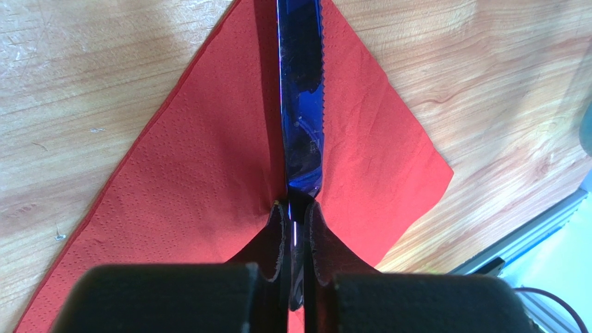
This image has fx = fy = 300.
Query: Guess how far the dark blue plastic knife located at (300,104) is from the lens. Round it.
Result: About 4 in.
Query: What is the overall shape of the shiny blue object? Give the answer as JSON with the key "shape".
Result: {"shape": "long and narrow"}
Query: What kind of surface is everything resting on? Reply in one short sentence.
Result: It is a light wood-grain tabletop.
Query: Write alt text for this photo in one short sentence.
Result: Dark gripper fingers meet at a shiny blue plastic knife above a folded red napkin.
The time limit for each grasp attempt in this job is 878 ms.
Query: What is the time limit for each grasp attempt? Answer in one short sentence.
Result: The time limit for each grasp attempt is 878 ms.
